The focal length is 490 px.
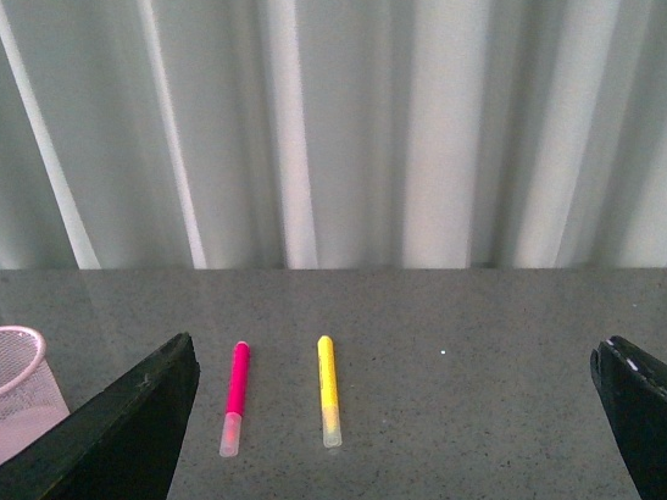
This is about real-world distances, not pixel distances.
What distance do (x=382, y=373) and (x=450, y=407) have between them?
0.08 metres

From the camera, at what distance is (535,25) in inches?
21.07

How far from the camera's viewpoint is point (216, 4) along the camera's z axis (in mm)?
532

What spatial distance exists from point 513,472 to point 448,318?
0.20m

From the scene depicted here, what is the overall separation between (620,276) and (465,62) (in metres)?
0.36

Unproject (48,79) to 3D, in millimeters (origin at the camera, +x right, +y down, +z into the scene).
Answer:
(-319, -190, 545)

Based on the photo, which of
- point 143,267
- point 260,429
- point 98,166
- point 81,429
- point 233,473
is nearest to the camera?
point 81,429

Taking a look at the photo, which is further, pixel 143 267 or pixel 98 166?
pixel 143 267

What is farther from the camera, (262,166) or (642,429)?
(262,166)

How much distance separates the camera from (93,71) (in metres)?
0.57

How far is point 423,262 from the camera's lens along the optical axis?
677 millimetres

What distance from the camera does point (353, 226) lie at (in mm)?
663

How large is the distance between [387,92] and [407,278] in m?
0.24

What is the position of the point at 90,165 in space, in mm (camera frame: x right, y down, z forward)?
(-307, -108, 619)

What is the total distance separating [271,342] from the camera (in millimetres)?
545

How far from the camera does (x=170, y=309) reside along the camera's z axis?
60.5 cm

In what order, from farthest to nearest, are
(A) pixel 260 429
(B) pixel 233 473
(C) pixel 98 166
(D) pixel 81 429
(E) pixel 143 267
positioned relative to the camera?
1. (E) pixel 143 267
2. (C) pixel 98 166
3. (A) pixel 260 429
4. (B) pixel 233 473
5. (D) pixel 81 429

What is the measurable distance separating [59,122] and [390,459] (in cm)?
51.8

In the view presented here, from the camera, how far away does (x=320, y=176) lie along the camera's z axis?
59.7cm

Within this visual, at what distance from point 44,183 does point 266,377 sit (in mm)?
427

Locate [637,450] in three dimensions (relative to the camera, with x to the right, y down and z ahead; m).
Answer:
(0.054, 0.036, 0.085)

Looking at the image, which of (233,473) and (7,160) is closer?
(233,473)

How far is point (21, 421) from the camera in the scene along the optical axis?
376mm
